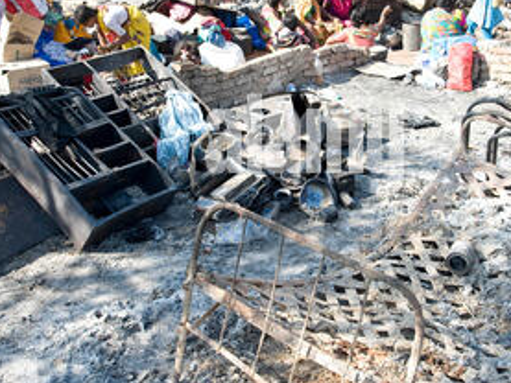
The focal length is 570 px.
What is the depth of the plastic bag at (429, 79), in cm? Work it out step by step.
Opposite edges: (414, 77), (444, 82)
True span ≈ 39.6 cm
Apparent span = √((444 − 414)² + (82 − 77)²) = 30 px
Distance from the camera = focal length × true span / apparent span = 570 × 39.6 / 30 = 752.4 cm
